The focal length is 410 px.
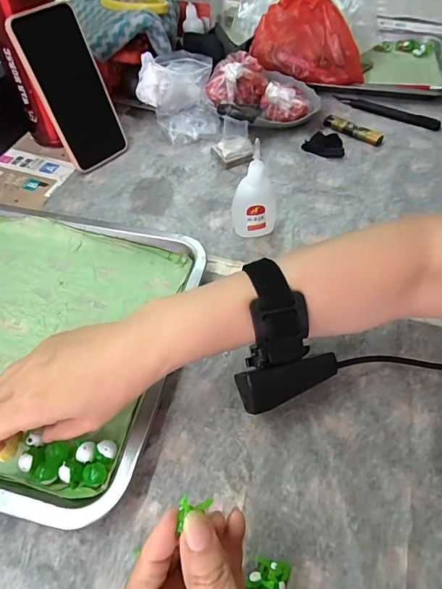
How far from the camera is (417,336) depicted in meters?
0.348

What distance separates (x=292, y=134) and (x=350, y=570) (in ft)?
1.571

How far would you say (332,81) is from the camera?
0.573 m

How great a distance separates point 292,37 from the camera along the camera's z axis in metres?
0.555

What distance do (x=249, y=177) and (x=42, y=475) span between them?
29.7cm

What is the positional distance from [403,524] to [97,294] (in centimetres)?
30.3

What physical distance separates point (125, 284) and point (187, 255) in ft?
0.214

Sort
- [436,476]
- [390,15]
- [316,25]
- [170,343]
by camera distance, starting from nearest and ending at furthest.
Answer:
[170,343] → [436,476] → [316,25] → [390,15]

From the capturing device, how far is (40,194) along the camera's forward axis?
0.472m

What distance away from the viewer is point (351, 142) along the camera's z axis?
52.6cm

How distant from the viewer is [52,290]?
38.5cm

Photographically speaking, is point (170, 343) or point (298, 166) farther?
point (298, 166)

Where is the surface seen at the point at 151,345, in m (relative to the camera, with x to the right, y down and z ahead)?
(-0.043, 0.031, 0.249)

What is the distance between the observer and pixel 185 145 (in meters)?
0.526

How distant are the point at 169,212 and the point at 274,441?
26.9 cm

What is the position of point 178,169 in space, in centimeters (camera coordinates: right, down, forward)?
(-5.2, -15.2, 49.4)

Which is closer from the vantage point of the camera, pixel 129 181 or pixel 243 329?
pixel 243 329

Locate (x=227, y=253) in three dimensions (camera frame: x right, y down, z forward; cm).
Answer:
(0.7, -4.2, 41.5)

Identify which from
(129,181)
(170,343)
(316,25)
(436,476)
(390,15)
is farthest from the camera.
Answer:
(390,15)

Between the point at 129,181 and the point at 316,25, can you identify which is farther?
the point at 316,25

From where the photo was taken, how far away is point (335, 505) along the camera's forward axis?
0.273m

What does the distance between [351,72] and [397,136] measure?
12.5cm

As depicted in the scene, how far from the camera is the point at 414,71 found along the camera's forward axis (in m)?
0.645
